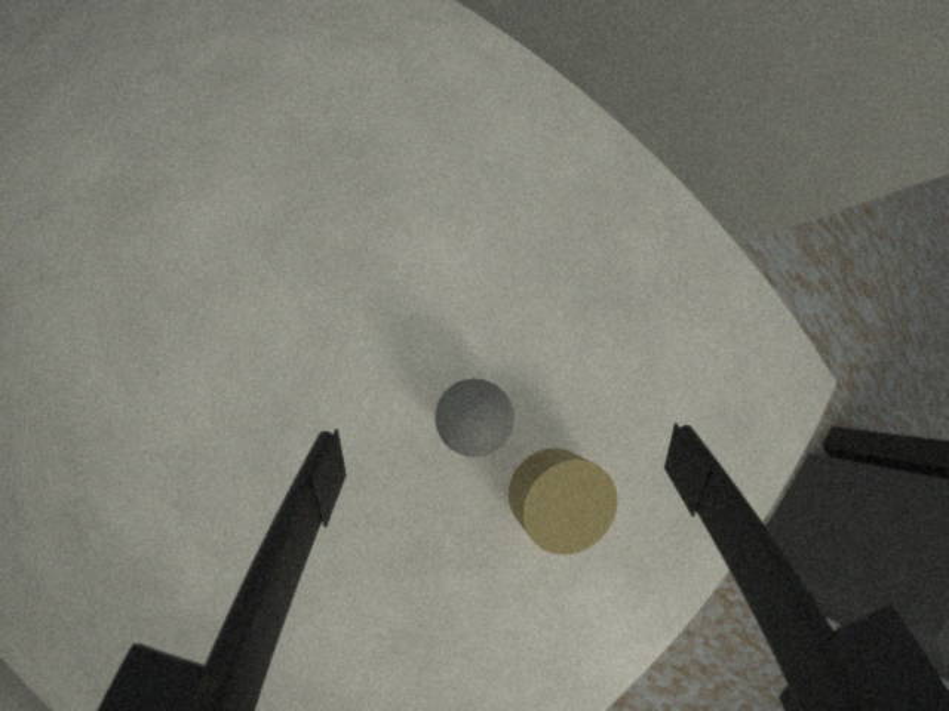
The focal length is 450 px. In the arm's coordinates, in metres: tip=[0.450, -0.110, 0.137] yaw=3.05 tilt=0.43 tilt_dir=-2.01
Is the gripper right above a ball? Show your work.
Ball: at (473, 418)
Going straight down, the gripper lands at: (470, 419)
Error right in the picture ~ 0.002 m
Error up in the picture ~ 0.001 m
Picture right, in the arm's axes = (cos(yaw), sin(yaw)) = (cos(3.05), sin(3.05)) = (-0.996, 0.091)
Picture up, in the arm's axes = (-sin(yaw), cos(yaw)) = (-0.091, -0.996)
Move = error right * picture right + error up * picture up = 0.002 * (-0.996, 0.091) + 0.001 * (-0.091, -0.996) = (-0.002, -0.001) m
New position = tip + move = (0.450, -0.110) + (-0.002, -0.001) = (0.448, -0.111) m
Length of the move = sqrt((-0.002)**2 + (-0.001)**2) = 0.002 m
Lined up (within 0.02 m)? 0.002 < 0.02, so yes
